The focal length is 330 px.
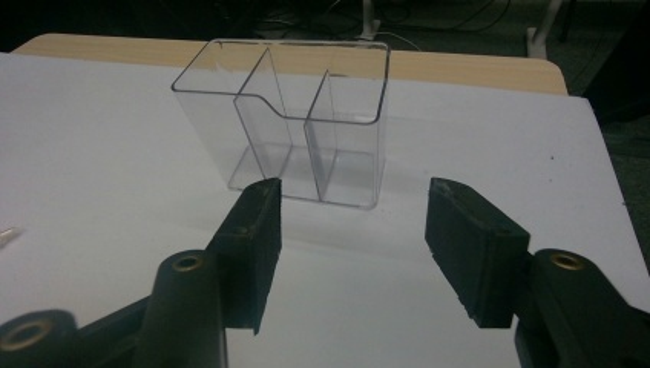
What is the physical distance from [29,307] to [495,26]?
72.88 inches

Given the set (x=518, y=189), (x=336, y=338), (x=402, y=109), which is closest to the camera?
(x=336, y=338)

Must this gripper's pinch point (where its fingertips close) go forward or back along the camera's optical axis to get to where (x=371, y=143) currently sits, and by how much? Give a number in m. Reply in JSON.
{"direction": "forward", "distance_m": 0.087}

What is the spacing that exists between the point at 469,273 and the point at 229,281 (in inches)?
2.13

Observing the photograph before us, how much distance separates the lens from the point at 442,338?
0.637 ft

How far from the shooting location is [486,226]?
0.233ft

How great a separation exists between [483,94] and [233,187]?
0.824ft

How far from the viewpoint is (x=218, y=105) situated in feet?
0.666

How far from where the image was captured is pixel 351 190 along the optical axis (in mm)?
246

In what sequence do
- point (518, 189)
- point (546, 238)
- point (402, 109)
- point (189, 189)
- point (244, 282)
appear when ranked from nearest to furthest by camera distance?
point (244, 282) < point (546, 238) < point (518, 189) < point (189, 189) < point (402, 109)

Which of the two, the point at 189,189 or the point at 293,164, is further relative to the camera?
the point at 189,189

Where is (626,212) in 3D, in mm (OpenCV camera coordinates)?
(210, 20, 231)

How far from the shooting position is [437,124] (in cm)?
30.5

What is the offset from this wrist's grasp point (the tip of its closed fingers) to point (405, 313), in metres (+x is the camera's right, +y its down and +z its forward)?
(0.041, 0.074, 0.093)

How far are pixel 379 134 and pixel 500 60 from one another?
0.930ft

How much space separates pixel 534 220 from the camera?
23.5 cm

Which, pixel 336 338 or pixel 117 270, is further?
pixel 117 270

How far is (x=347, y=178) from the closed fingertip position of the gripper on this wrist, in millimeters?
120

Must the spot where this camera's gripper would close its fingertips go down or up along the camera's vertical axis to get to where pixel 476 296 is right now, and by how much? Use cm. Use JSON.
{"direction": "down", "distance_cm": 1.9}

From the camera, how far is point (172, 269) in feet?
0.210

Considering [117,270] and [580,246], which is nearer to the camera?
[580,246]

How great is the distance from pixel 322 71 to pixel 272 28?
1767mm

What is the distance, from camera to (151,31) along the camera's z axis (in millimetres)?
1380

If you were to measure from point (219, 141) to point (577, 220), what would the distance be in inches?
10.08

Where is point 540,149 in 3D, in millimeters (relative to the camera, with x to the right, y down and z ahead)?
(178, -28, 273)

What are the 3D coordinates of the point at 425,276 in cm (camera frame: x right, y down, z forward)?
(6.6, 6.1, 21.8)

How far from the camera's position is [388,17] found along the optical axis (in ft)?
5.630
